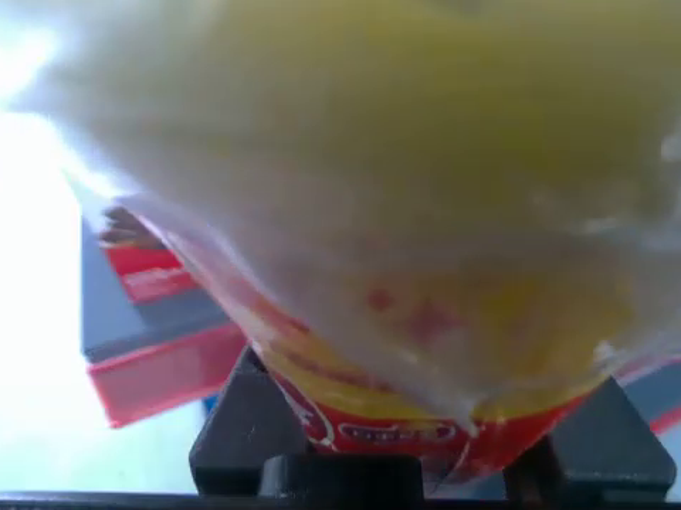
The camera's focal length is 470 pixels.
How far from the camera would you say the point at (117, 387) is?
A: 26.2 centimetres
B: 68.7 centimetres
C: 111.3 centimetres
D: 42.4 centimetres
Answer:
A
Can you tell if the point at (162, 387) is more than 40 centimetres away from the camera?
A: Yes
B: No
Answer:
B
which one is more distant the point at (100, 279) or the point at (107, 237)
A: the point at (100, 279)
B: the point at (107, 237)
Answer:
A
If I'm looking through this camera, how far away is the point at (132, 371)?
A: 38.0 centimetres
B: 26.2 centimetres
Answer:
B
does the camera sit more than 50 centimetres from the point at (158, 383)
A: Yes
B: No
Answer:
B
